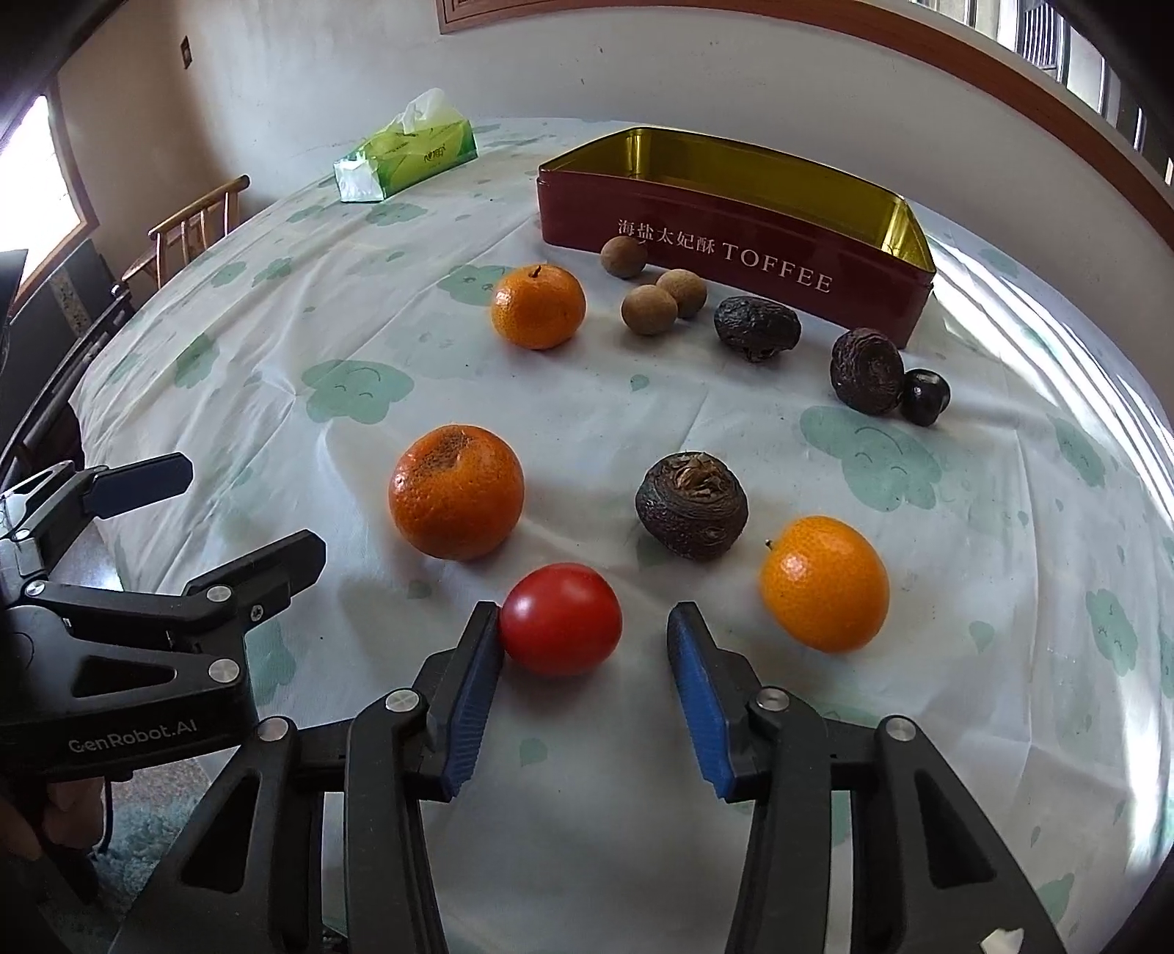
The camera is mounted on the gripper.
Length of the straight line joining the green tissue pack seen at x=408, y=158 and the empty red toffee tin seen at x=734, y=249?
~13.7 in

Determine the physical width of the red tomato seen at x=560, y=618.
~1.2 in

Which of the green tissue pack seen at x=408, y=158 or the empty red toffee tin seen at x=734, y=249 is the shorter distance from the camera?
the empty red toffee tin

